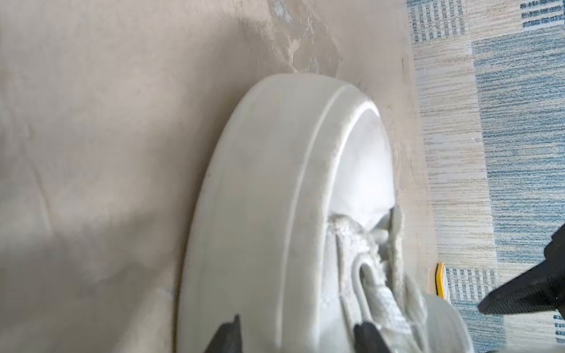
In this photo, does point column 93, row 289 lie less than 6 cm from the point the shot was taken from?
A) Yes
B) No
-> B)
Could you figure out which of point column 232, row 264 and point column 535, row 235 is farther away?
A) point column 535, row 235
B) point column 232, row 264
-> A)
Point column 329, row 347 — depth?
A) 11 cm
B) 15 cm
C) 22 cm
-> A)
